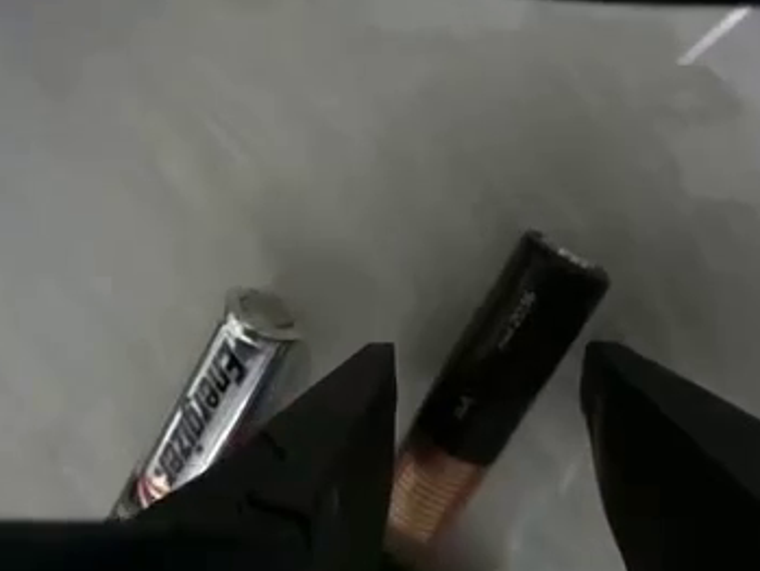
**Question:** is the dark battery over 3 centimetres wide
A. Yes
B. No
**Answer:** B.

